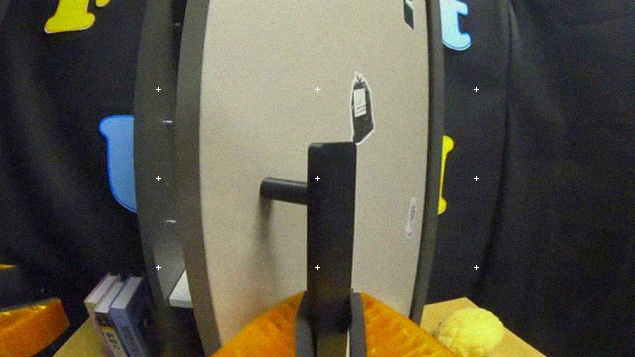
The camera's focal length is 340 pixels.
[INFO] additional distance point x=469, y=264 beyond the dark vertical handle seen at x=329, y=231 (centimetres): 93.5
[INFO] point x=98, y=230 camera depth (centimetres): 73.1
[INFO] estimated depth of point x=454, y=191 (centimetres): 99.6
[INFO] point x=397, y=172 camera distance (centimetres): 29.0
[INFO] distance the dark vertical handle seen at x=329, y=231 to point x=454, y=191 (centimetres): 98.3
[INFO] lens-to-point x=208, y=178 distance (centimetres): 10.8
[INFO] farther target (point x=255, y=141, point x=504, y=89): point x=504, y=89
